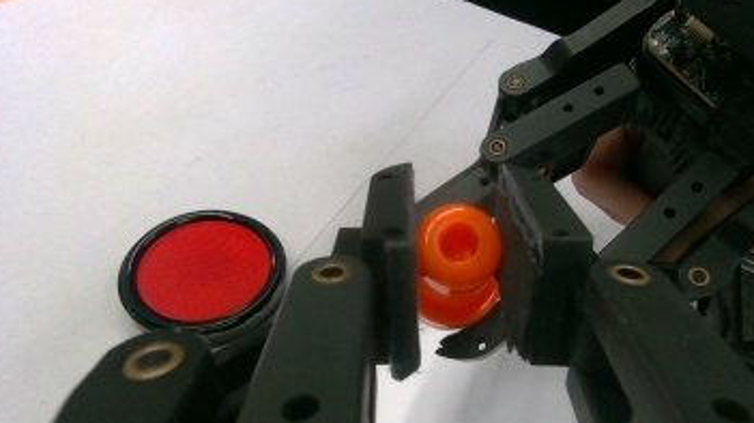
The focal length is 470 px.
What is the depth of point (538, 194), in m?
0.095
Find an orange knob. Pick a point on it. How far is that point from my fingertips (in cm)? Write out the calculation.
Where the fingertips would meet: at (443, 229), depth ≈ 10.8 cm
Orange knob: at (458, 243), depth ≈ 10.6 cm
Forward = object depth − fingertip depth = 10.6 − 10.8 = -0.2 cm
Right of the fingertips ≈ 0.3 cm
Down from the fingertips ≈ 0.3 cm
Total distance = √(forward² + right² + down²) = √((-0.2)² + 0.3² + 0.3²) = 0.5 cm
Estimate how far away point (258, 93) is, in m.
0.309
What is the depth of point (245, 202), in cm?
24.9
